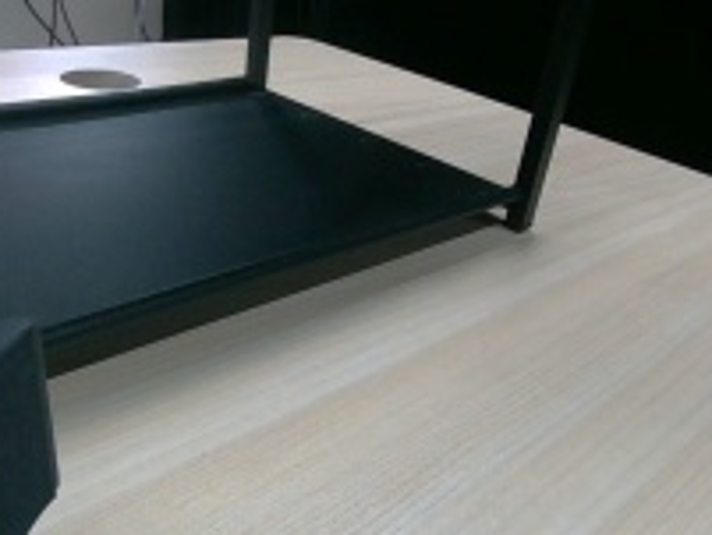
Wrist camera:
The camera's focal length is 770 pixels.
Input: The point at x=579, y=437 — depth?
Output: 23.1 centimetres.
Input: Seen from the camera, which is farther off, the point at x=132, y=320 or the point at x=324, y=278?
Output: The point at x=324, y=278.
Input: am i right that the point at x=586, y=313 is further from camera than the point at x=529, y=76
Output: No.
